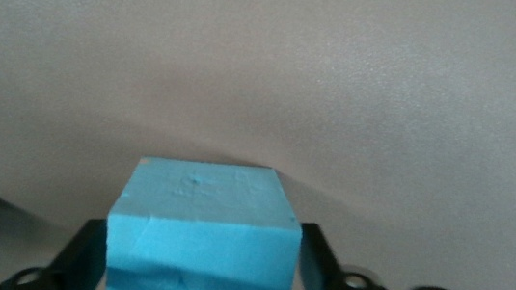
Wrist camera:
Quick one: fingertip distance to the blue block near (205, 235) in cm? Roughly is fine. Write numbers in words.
five centimetres

